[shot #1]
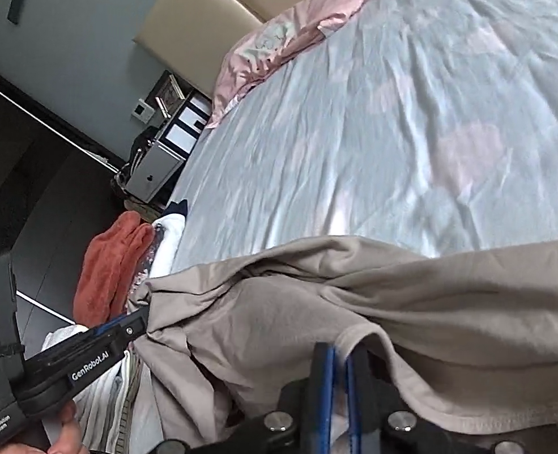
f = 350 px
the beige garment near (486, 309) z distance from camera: 5.1 inches.
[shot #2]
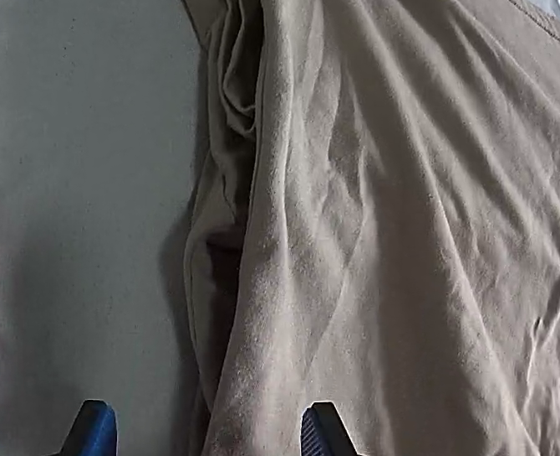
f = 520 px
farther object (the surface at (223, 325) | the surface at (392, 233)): The surface at (392, 233).
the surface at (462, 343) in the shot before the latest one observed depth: 5.3 inches.
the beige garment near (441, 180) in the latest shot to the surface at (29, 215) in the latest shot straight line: 5.9 inches.
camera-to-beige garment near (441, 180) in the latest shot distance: 7.7 inches.
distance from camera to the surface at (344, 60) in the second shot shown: 7.4 inches.
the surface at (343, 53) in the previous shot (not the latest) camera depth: 23.9 inches.
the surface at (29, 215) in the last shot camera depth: 5.4 inches.
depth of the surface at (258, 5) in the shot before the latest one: 44.0 inches.
